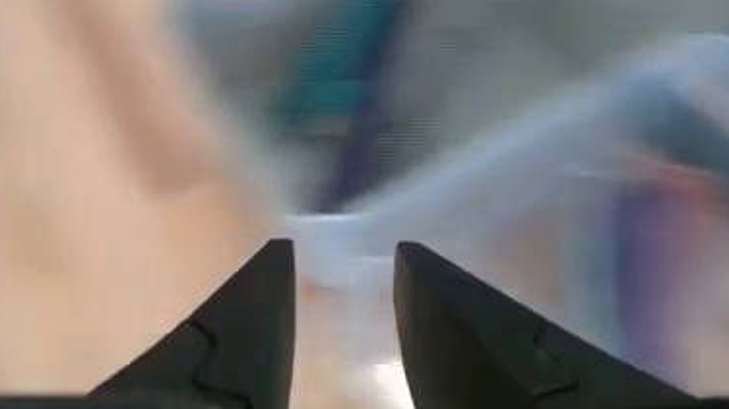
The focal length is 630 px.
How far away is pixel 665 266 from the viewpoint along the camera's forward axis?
0.261m

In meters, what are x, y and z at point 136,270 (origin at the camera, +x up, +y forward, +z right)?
(-0.030, 0.281, -0.104)

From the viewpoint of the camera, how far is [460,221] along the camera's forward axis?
253 millimetres

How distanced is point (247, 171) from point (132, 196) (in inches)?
2.26

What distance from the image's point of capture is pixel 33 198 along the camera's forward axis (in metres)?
0.298

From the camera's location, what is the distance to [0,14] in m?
0.363

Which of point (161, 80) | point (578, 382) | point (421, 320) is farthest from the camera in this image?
point (161, 80)

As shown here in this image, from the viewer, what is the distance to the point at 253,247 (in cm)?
28.8

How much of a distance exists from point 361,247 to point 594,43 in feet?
0.577

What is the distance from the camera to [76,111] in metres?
0.325

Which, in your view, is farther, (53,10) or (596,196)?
(53,10)

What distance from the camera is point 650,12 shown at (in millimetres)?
280

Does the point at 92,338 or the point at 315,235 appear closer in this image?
the point at 315,235

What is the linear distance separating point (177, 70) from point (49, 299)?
140 mm

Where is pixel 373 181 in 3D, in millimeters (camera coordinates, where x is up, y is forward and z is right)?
(11, 294, 3)

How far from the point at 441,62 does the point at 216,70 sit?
0.354 ft

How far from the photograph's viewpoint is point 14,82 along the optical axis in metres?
0.335

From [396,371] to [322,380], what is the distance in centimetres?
3.0

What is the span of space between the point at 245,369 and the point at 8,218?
28.0 centimetres

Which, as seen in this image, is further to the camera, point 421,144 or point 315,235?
point 421,144

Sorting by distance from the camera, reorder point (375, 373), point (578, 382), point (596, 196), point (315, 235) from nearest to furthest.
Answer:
point (578, 382), point (315, 235), point (375, 373), point (596, 196)

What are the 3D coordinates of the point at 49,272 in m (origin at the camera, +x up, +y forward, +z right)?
(-0.032, 0.279, -0.145)

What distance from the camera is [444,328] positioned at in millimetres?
84
